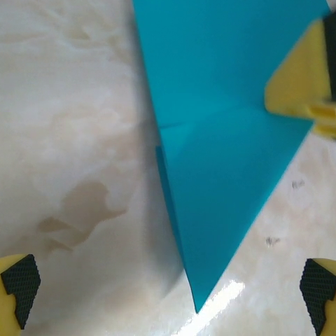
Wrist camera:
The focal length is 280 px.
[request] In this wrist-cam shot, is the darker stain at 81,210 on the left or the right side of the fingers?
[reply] Left, no doubt.
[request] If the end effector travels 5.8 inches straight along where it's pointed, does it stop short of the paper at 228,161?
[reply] no
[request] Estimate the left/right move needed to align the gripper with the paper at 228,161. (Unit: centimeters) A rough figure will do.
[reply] 3 centimeters to the right, roughly.
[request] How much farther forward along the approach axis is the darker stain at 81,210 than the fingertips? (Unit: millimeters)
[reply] 52 millimeters ahead.
